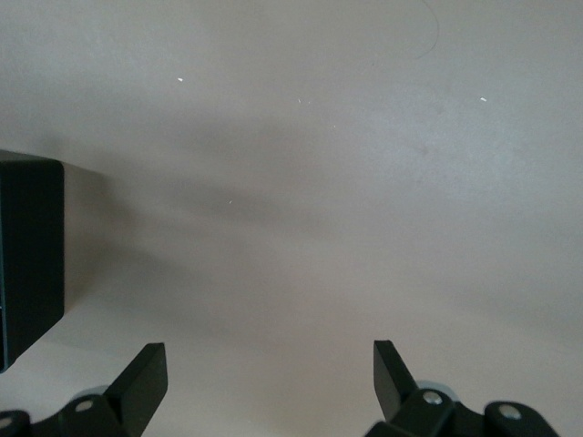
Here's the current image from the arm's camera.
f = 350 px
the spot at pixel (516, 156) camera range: 386 millimetres
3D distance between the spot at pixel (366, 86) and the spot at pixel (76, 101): 338 millimetres
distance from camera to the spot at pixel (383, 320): 448 millimetres
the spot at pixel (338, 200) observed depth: 416 millimetres
